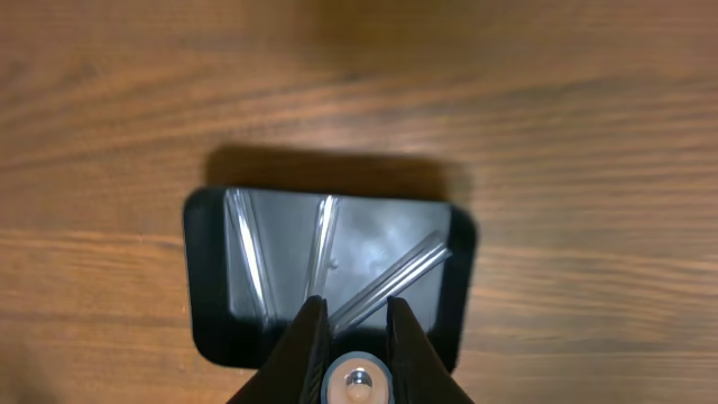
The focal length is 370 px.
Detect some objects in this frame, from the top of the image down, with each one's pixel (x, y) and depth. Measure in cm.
- clear glass tube: [328, 209]; 27.0 cm
- clear glass tube: [244, 220]; 27.4 cm
- clear glass tube: [431, 251]; 27.4 cm
- black tray: [228, 328]; 28.9 cm

